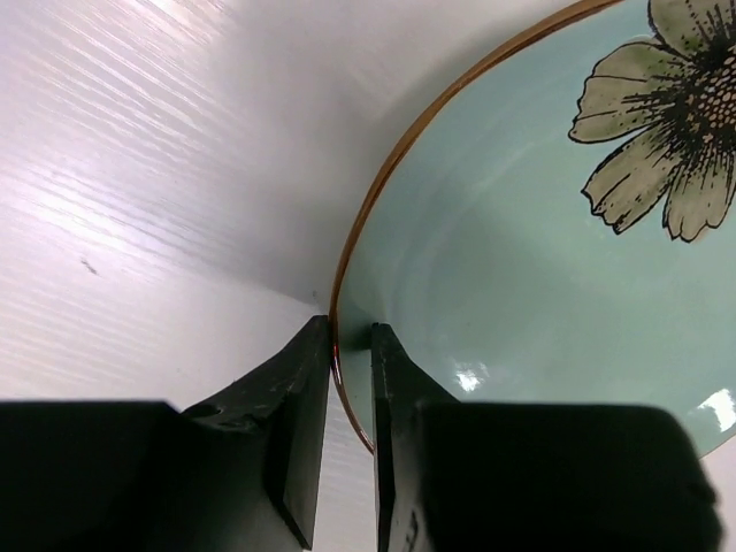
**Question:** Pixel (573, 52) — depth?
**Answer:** Approximately 11.9 centimetres.

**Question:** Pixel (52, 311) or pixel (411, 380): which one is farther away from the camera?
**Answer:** Pixel (52, 311).

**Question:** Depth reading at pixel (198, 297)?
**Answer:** Approximately 14.7 centimetres.

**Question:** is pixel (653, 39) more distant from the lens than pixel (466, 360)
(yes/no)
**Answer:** No.

